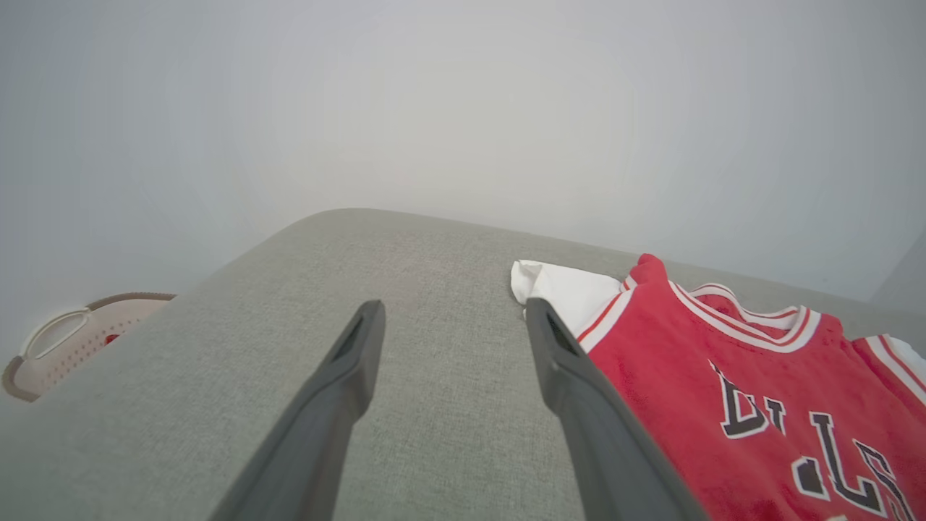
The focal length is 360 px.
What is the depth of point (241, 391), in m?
0.240
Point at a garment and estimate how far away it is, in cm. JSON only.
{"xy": [779, 407], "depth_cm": 24.5}
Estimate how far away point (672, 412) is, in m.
0.225
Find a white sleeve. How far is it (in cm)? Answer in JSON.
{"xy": [580, 291], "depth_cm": 33.4}
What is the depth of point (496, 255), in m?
0.416
